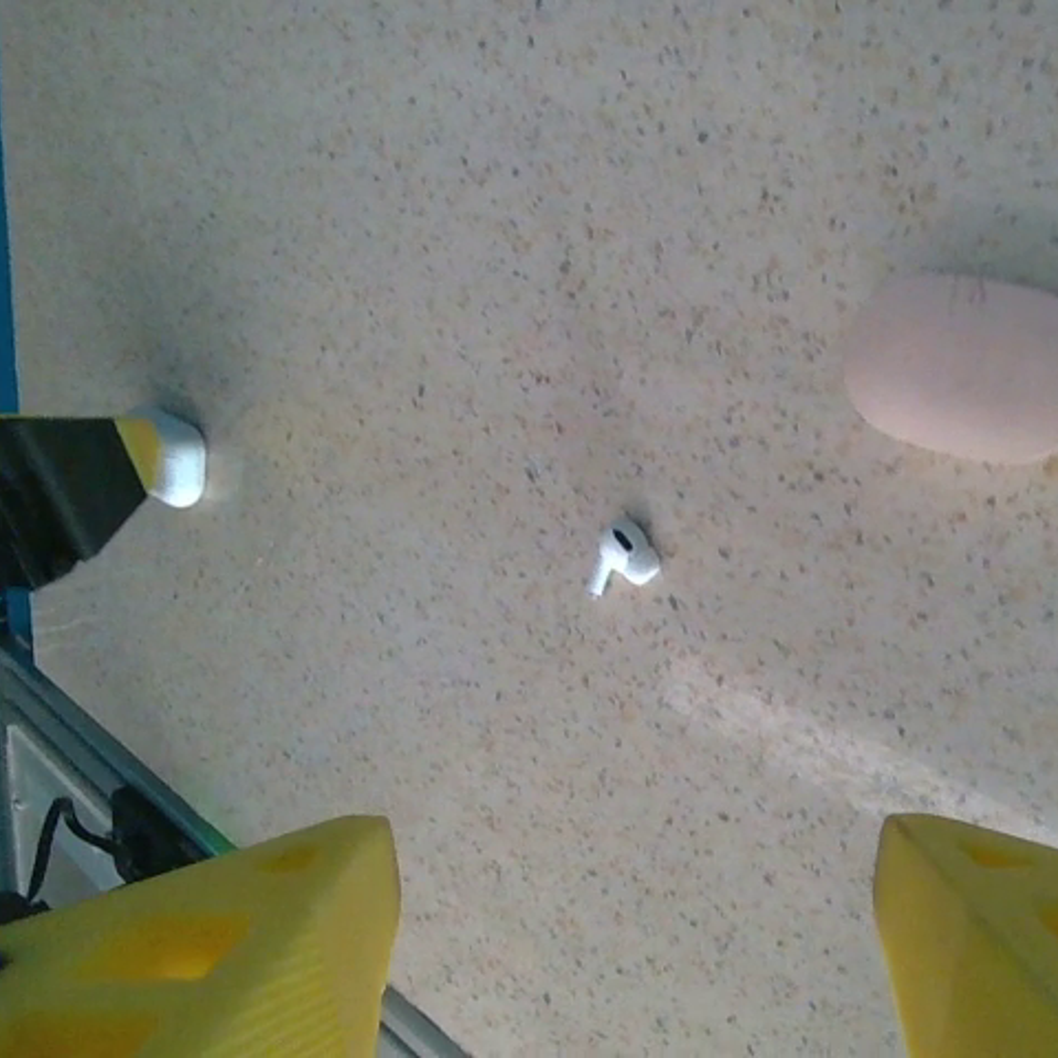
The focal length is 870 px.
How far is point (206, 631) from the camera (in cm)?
47.7
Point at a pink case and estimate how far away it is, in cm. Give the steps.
Position in the image: (975, 366)
Edges: (955, 458), (991, 278)
Apparent size = sqrt((991 - 955)^2 + (458 - 278)^2) = 184 px
Physical size: about 4.1 cm
Distance = focal length * physical size / apparent size = 870 * 4.1 / 184 = 19.4 cm
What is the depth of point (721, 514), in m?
0.27
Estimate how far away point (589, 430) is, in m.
0.30
